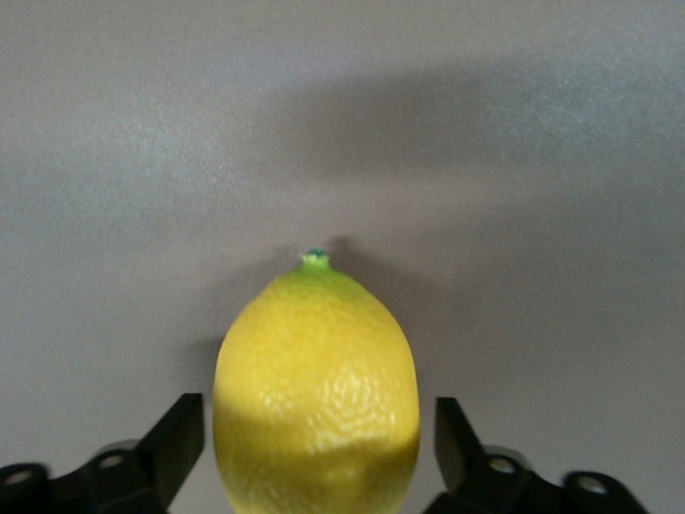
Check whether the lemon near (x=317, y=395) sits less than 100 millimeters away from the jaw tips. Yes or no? yes
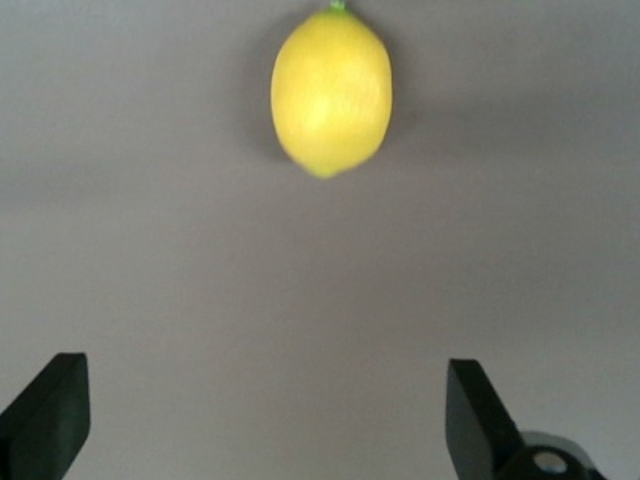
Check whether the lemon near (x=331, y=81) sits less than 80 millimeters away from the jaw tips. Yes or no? no
